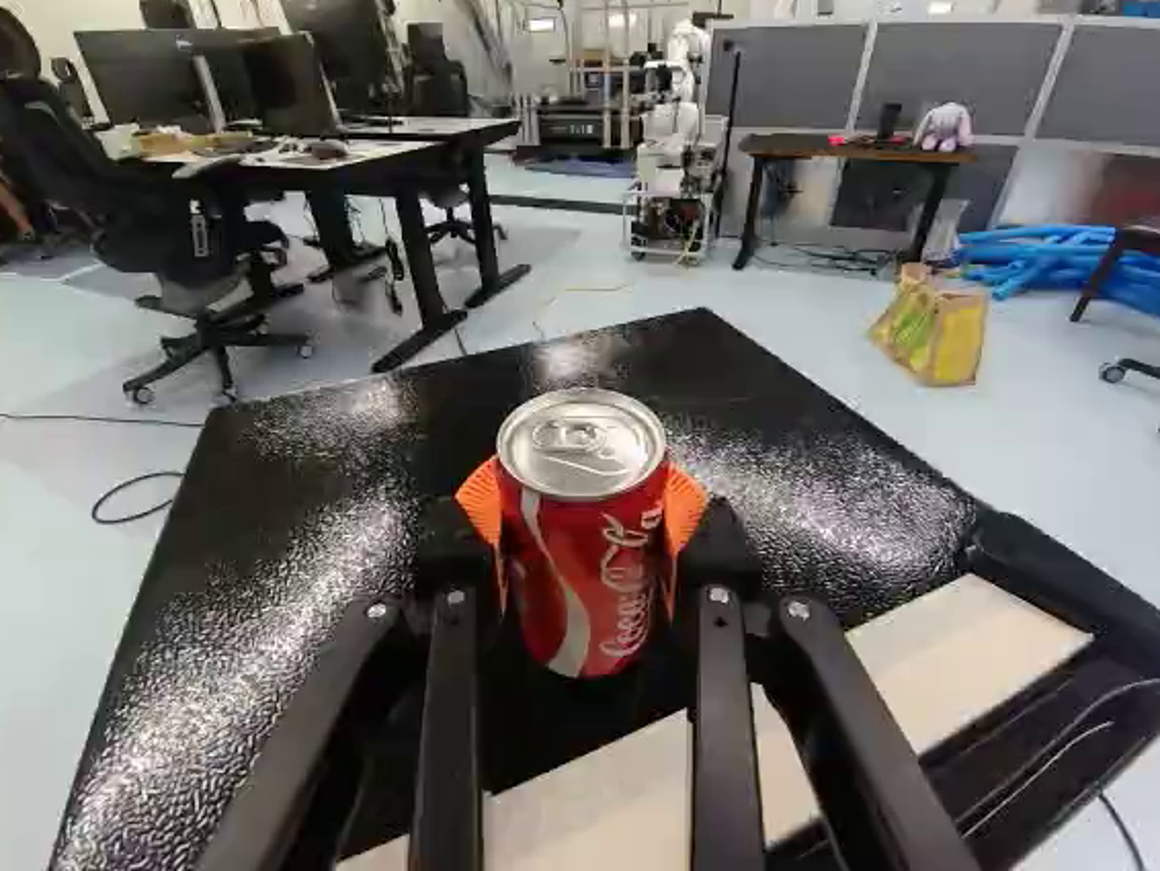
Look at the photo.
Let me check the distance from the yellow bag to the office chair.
2.73 m

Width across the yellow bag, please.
0.42 m

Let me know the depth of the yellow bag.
1.77 m

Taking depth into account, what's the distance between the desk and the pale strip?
1.71 m

